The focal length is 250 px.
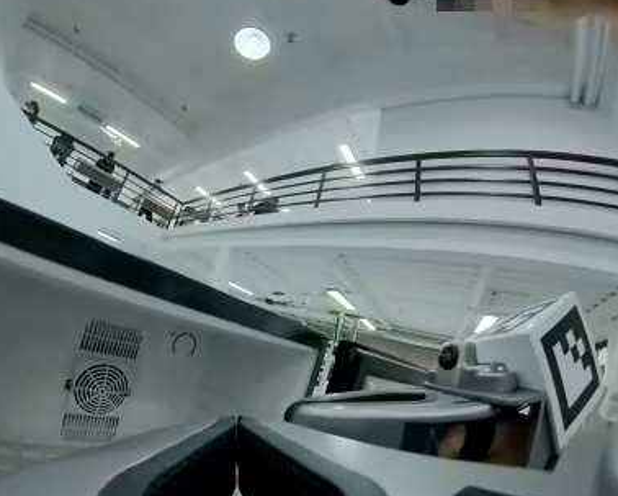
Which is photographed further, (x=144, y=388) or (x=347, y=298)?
(x=347, y=298)

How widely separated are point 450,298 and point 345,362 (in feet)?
13.126

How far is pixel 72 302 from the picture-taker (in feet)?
0.710

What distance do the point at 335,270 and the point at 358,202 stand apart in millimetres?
1331

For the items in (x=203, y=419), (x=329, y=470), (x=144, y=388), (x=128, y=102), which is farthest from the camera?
(x=128, y=102)

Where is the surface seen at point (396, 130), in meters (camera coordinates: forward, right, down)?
(3.463, 1.244, -1.623)

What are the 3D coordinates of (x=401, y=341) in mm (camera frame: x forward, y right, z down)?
(5685, 2256, 2095)

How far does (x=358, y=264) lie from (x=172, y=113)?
189.77 inches

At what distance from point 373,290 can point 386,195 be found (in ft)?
6.145

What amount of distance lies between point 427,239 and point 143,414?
264.2 centimetres

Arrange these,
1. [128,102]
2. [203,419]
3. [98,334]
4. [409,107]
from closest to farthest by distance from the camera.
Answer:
1. [98,334]
2. [203,419]
3. [409,107]
4. [128,102]

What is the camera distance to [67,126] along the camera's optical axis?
362.4 cm

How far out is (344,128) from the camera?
156.43 inches

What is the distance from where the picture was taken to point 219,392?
0.336m

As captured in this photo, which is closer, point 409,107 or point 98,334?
point 98,334

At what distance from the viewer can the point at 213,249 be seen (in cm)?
392.9

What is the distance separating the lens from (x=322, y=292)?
485.4cm

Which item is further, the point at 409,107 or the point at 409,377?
the point at 409,107

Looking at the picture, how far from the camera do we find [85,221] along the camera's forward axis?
251.2 cm

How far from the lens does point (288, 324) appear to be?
257mm

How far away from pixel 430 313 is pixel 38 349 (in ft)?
16.587

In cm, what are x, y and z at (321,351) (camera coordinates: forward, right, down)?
(31.3, 2.0, 13.3)

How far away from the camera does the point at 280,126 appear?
13.840ft
